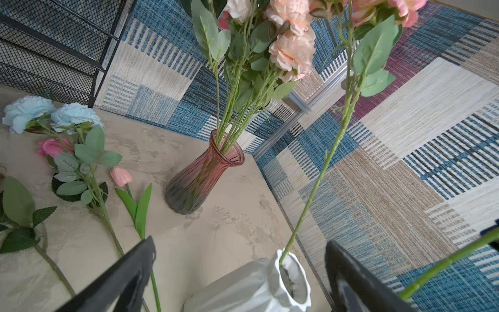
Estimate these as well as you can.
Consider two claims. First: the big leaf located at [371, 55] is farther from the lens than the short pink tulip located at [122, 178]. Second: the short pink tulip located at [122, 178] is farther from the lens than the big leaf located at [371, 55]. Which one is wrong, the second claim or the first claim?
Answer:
the first claim
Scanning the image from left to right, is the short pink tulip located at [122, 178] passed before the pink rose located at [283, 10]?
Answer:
yes
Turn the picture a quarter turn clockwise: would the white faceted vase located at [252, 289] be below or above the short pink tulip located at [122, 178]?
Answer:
below
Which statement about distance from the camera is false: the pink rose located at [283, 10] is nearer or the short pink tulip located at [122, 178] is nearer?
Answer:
the short pink tulip is nearer
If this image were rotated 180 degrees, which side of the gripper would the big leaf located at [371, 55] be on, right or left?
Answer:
left
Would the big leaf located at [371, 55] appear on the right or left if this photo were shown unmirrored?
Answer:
right
